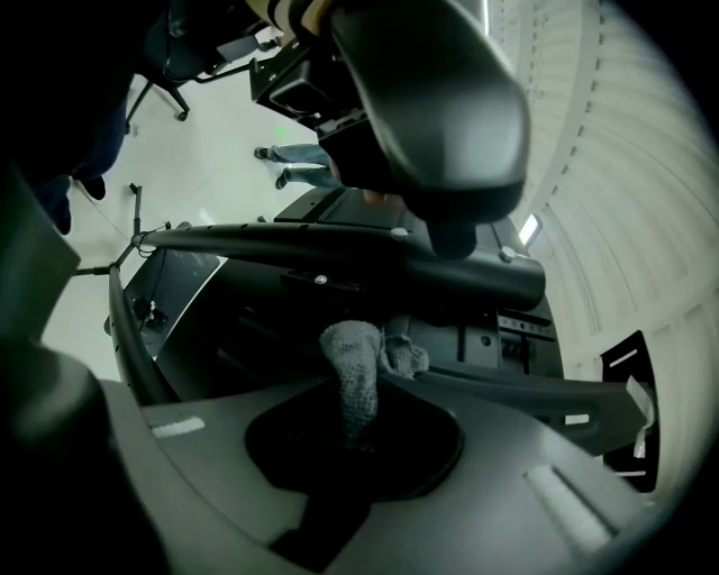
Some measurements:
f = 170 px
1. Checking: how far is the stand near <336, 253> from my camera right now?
14.2 cm, roughly.
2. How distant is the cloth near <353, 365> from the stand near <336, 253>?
About 9.1 cm.
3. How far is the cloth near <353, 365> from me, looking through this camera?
Maybe 9.0 cm.
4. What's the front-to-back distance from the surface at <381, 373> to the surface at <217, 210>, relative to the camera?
Looks like 96.2 cm.
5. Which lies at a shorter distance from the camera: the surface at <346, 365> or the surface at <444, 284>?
Looks like the surface at <346, 365>.
